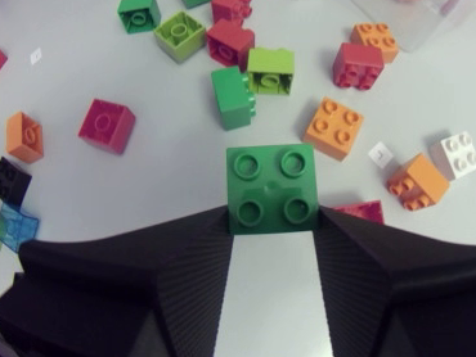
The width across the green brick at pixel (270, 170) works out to 1.1 inches.
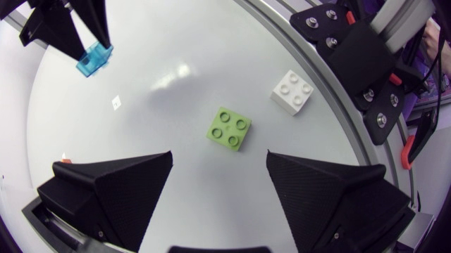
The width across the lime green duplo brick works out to 1.2 inches.
